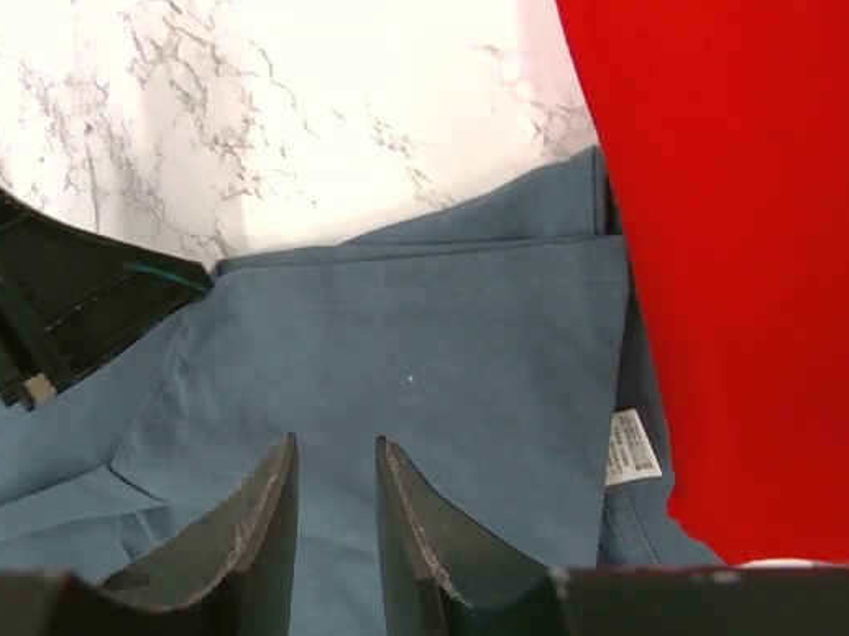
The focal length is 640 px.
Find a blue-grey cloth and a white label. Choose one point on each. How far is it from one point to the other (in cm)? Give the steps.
Blue-grey cloth: pixel (472, 332), depth ≈ 25.9 cm
White label: pixel (633, 460), depth ≈ 24.5 cm
Offset in the image plane ≈ 7.8 cm
Depth offset = 25.9 - 24.5 = 1.4 cm
Straight-line distance = √(offset in the image plane² + depth offset²) = √(7.8² + 1.4²) = 7.9 cm
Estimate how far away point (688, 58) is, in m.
0.151
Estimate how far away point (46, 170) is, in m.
0.369
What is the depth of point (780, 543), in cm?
13.8
